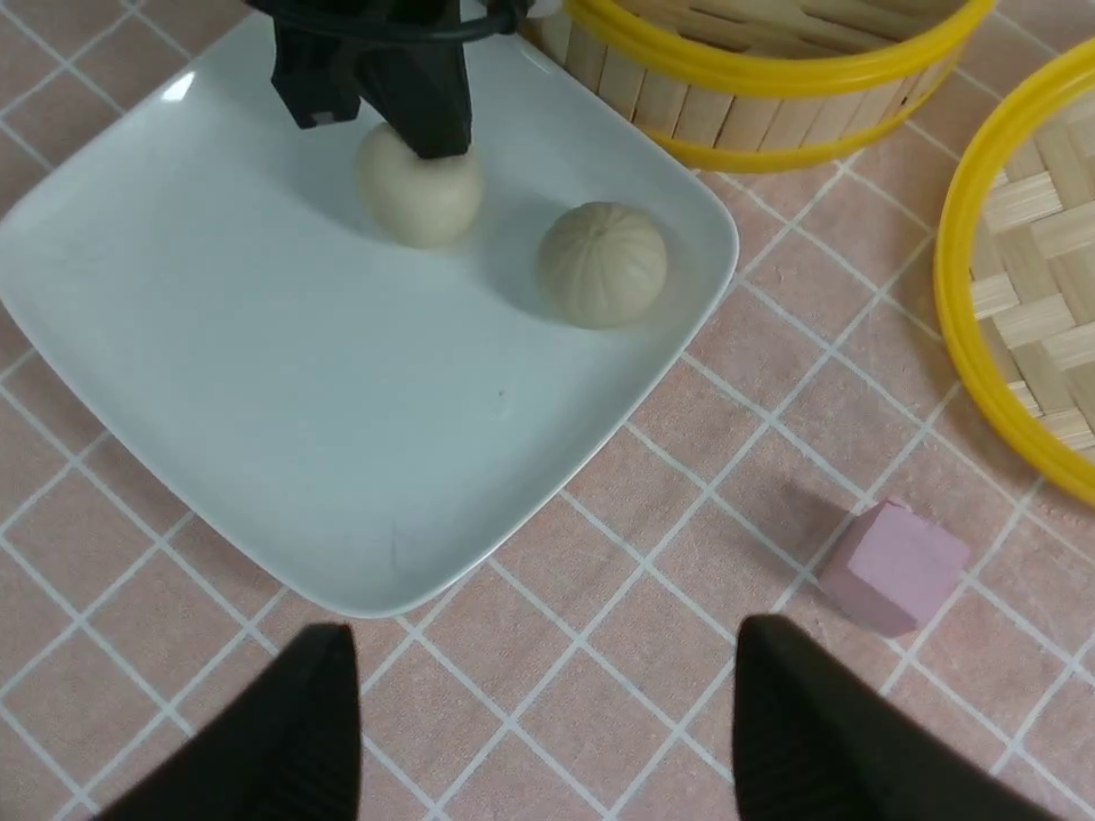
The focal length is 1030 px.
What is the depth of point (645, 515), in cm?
41.0
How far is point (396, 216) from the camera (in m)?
0.419
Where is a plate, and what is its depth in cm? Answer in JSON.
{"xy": [340, 380], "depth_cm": 42.1}
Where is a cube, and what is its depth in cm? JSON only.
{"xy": [893, 568], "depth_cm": 37.0}
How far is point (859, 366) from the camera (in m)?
0.432
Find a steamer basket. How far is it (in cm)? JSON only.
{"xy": [1076, 218], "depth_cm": 44.3}
